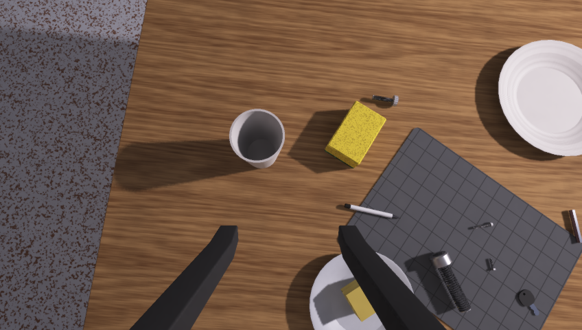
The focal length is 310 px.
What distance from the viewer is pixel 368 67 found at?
0.584 meters

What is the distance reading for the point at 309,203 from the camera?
534 mm

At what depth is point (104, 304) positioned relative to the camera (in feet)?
1.622

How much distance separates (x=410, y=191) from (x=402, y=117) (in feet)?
0.439

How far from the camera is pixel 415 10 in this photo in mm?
609

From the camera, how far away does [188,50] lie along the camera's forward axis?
577 millimetres

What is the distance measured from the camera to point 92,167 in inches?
56.34

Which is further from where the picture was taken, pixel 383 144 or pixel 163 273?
pixel 383 144

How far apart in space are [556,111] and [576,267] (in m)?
0.275

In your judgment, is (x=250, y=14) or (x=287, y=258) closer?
(x=287, y=258)

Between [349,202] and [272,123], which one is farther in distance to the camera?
[349,202]

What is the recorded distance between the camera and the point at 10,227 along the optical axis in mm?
1371

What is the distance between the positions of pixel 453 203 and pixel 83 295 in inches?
58.65

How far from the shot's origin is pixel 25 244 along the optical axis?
53.58 inches

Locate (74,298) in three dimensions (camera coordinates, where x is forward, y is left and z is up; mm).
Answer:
(1329, 919, -567)

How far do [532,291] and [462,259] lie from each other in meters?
0.125

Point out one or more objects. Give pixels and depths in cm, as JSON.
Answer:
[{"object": "pen", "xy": [370, 211], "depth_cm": 52.6}, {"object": "sponge", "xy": [355, 135], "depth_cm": 51.7}, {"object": "cube", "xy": [357, 300], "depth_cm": 46.2}, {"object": "bolt", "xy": [449, 279], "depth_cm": 49.6}, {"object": "cup", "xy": [257, 137], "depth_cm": 53.9}]

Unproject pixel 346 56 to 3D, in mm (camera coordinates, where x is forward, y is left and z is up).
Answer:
(586, -103, 204)
